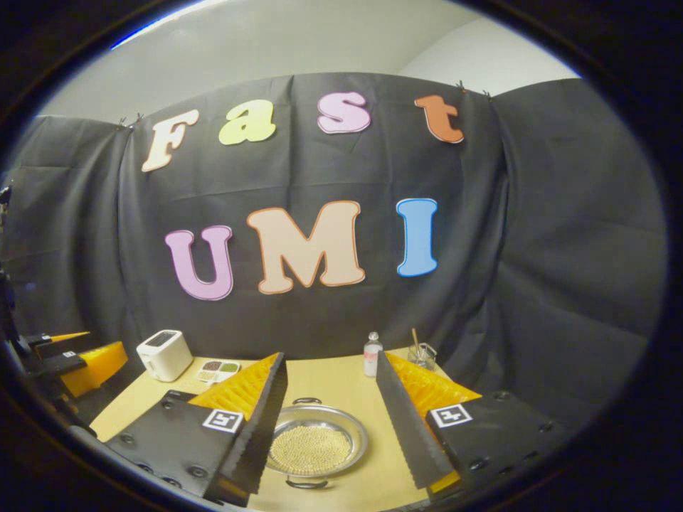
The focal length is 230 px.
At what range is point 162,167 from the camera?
2.106ft

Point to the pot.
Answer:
[314,445]

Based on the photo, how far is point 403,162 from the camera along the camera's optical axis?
72.2 centimetres

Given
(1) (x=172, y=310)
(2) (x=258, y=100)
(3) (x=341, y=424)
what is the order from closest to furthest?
(3) (x=341, y=424) < (2) (x=258, y=100) < (1) (x=172, y=310)

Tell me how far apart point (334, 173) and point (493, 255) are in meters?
0.704

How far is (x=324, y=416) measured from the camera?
1.490ft

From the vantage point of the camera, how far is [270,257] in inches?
28.61

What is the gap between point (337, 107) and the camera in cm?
68.5

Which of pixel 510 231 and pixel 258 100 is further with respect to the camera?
pixel 510 231

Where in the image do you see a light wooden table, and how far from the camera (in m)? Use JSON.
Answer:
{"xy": [339, 384], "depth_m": 0.638}

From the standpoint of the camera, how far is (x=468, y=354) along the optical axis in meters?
0.812

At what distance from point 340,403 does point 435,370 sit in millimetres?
332

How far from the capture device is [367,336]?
80.6 cm

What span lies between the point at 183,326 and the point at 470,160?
140.0 centimetres

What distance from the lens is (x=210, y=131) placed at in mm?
642

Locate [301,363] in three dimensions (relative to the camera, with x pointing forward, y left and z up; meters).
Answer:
(0.780, 0.150, -0.470)

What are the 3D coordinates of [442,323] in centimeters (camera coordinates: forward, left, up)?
(82.4, -41.1, -30.7)

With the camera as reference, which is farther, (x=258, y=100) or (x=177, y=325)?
(x=177, y=325)

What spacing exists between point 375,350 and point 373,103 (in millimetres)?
993
